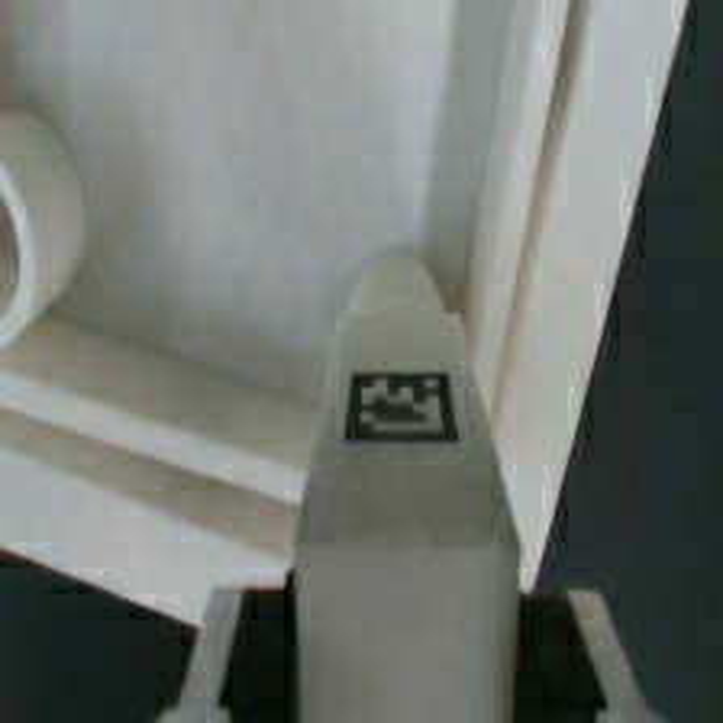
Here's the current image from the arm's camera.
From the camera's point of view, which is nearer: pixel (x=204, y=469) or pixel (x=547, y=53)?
pixel (x=547, y=53)

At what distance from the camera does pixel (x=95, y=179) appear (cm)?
15.7 centimeters

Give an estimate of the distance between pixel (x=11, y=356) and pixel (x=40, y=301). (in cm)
1.5 centimeters

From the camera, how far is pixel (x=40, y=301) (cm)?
14.4 centimeters

